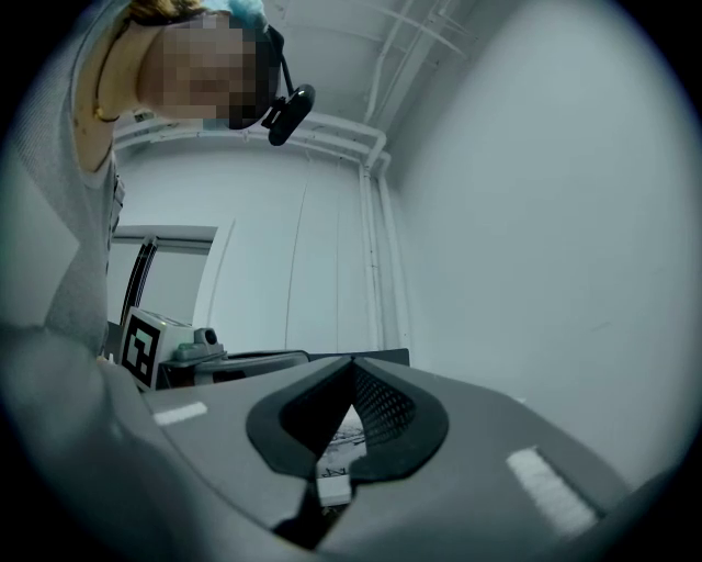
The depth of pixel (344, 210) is 1322 millimeters.
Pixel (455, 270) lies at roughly 959 millimeters from the camera.
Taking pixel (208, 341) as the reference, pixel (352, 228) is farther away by 1137 millimeters.
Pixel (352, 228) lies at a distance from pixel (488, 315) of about 1079 millimeters.
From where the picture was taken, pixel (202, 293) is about 766 millimeters away.
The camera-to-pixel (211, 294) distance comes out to 784 millimeters.
